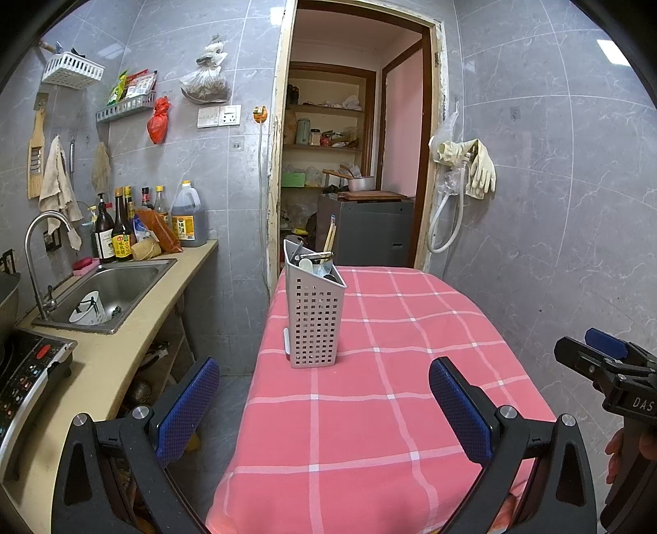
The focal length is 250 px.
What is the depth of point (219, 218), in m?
0.91
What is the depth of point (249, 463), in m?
0.20
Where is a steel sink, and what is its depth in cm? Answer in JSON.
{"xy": [111, 288], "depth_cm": 64.1}
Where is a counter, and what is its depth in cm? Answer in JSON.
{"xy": [123, 329], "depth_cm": 37.7}
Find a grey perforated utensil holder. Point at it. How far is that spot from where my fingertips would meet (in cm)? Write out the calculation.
Where the fingertips would meet: pixel (323, 352), depth ≈ 13.1 cm
Grey perforated utensil holder: pixel (314, 318), depth ≈ 33.4 cm
Forward = object depth - fingertip depth = 33.4 - 13.1 = 20.3 cm
Right of the fingertips ≈ -1.2 cm
Down from the fingertips ≈ 0.9 cm
Total distance = sqrt(forward^2 + right^2 + down^2) = sqrt(20.3^2 + (-1.2)^2 + 0.9^2) = 20.4 cm
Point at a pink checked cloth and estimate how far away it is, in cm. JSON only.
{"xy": [378, 390], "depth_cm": 31.9}
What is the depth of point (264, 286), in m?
1.08
